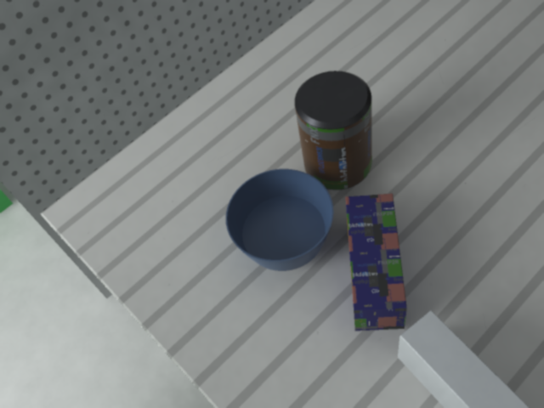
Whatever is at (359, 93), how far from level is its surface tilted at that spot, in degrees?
0°
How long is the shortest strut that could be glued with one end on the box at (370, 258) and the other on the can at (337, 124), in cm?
4 cm
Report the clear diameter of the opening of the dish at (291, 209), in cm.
10 cm
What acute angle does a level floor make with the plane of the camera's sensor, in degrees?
34°
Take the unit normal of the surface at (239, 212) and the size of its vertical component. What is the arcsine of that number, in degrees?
15°
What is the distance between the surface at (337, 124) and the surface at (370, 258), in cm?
13 cm
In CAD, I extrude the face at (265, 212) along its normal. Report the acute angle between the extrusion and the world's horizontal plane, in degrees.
90°
